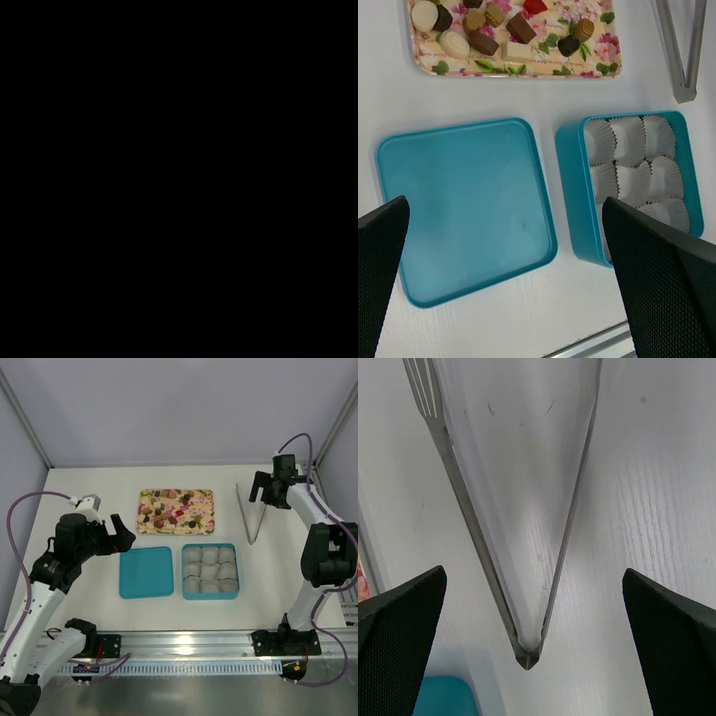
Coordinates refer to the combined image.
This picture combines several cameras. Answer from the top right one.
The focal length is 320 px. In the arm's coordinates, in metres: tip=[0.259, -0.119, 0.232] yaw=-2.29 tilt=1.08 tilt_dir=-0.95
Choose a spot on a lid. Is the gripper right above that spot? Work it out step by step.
Lid: at (467, 204)
Spot straight below the gripper: (429, 210)
Gap right in the image: about 0.043 m
Gap up in the image: about 0.007 m
Image right, in the arm's axes = (cos(yaw), sin(yaw)) = (cos(-2.29), sin(-2.29)) = (-0.659, -0.752)
Image up, in the arm's axes = (-sin(yaw), cos(yaw)) = (0.752, -0.659)
Move = gap right * image right + gap up * image up = 0.043 * (-0.659, -0.752) + 0.007 * (0.752, -0.659) = (-0.023, -0.037) m
Goal = tip + move = (0.259, -0.119) + (-0.023, -0.037) = (0.236, -0.156) m
Distance to move = sqrt((-0.023)^2 + (-0.037)^2) = 0.044 m
Lined up (within 0.02 m)? 0.044 >= 0.02, so no
